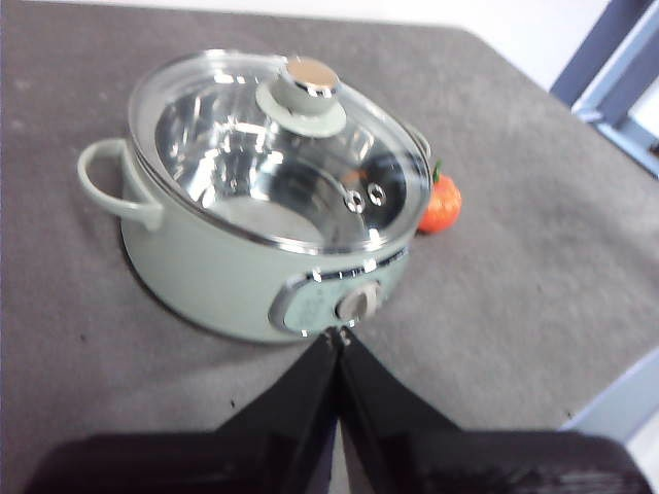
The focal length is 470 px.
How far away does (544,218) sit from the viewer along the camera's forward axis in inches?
26.37

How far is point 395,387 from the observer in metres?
0.095

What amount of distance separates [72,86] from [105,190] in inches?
6.89

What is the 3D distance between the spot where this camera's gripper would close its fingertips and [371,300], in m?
0.219

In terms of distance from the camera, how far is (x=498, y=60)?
1.047 m

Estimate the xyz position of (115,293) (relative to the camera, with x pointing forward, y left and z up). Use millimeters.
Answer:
(392, 184, -39)

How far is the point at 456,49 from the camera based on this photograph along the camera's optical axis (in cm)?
101.3

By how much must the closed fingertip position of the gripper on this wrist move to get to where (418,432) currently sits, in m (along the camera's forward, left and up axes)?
(-0.073, -0.010, 0.003)

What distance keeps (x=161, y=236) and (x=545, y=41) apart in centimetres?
139.2

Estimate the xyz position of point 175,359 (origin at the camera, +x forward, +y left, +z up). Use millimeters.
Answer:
(370, 127, -89)

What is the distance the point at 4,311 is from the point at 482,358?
0.417 metres

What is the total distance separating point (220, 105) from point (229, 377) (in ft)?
0.772

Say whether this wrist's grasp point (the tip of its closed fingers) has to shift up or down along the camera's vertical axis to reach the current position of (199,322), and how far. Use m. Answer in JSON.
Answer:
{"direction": "down", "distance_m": 0.032}

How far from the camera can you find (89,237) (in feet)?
1.377

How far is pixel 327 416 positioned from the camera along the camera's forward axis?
0.109 m

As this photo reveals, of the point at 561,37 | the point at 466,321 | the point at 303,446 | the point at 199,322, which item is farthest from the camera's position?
the point at 561,37

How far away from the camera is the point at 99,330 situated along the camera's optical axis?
1.202 ft

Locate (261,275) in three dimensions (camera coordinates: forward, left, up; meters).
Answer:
(0.314, 0.051, -0.019)

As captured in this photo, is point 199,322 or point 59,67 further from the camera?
point 59,67

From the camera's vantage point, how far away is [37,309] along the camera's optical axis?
36.2 centimetres

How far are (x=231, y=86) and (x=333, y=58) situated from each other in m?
0.431

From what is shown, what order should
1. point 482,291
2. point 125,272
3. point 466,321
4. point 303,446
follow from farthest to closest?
point 482,291
point 466,321
point 125,272
point 303,446

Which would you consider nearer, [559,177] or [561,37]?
[559,177]

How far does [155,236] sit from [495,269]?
1.307 ft

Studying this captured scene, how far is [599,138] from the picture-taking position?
3.019ft

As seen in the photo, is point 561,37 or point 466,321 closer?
point 466,321

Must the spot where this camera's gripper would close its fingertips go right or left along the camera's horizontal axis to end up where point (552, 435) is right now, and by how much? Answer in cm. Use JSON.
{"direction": "right", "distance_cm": 2.6}
